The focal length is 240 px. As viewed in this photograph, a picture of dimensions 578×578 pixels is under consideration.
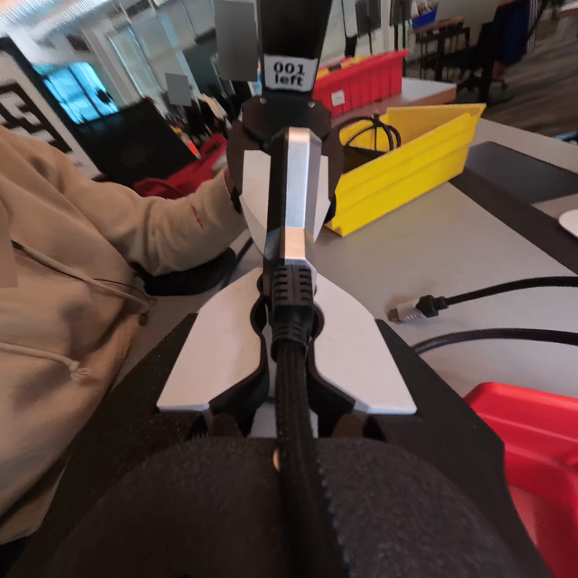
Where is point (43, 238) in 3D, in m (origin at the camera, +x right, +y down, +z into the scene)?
(-0.310, -0.063, 0.306)

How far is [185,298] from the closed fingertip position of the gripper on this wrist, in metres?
0.332

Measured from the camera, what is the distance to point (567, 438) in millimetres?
110

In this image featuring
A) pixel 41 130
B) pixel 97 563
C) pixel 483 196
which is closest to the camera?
pixel 97 563

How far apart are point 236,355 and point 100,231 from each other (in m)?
0.414

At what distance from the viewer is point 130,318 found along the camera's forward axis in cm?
40.7

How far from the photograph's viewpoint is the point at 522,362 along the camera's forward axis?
0.205 m

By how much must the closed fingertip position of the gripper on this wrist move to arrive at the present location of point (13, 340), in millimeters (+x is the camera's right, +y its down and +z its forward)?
(-282, 61, 105)

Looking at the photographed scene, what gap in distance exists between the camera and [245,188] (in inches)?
6.96

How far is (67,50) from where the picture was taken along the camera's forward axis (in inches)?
175.30

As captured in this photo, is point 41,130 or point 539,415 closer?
point 539,415

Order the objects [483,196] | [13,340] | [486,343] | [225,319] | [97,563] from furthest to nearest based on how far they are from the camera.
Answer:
1. [483,196]
2. [13,340]
3. [486,343]
4. [225,319]
5. [97,563]

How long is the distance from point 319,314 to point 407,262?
27.9cm

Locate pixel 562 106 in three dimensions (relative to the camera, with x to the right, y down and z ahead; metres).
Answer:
(2.396, -1.604, 2.127)

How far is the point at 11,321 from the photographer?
0.823ft

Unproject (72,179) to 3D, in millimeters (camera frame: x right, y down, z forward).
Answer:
(-323, -164, 362)

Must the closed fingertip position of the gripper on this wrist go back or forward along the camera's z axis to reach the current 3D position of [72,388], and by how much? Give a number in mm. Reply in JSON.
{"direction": "forward", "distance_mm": 137}

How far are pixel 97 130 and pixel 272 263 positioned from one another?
1285 millimetres

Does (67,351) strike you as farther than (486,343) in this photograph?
Yes

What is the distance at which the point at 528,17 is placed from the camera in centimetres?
230.0

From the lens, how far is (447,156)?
0.401m

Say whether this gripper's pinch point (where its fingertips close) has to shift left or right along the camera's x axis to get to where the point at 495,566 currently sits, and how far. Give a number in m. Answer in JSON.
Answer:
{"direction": "right", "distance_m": 0.033}

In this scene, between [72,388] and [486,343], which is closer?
[486,343]

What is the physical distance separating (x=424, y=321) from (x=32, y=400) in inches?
16.29

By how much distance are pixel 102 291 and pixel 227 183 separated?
9.79 inches

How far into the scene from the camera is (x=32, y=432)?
0.787ft

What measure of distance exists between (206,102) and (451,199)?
4.615m
